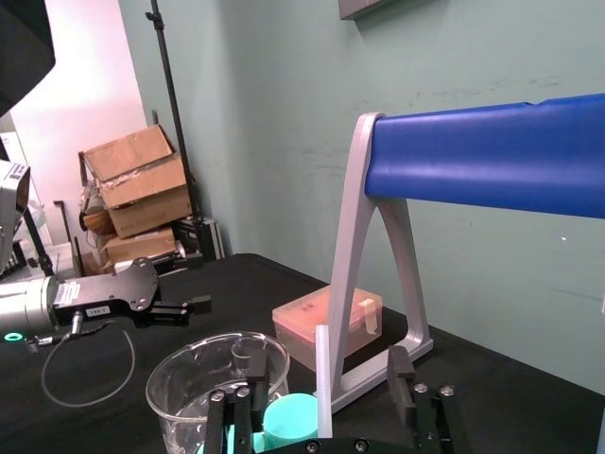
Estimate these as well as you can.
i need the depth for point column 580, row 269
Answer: Approx. 0.57 metres
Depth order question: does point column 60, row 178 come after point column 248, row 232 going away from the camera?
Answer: Yes
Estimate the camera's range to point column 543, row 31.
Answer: Approx. 0.53 metres
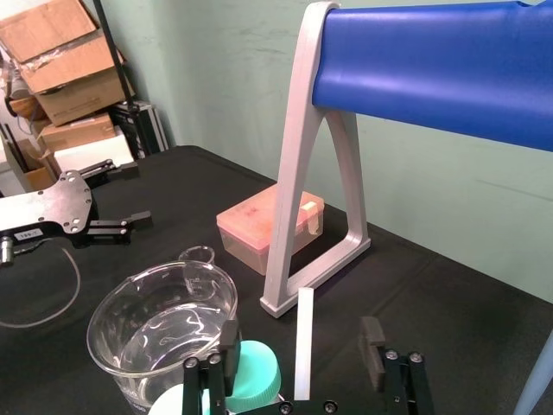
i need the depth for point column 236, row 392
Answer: Approx. 0.17 metres
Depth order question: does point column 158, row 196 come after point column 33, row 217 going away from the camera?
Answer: Yes
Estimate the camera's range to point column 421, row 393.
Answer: Approx. 0.14 metres
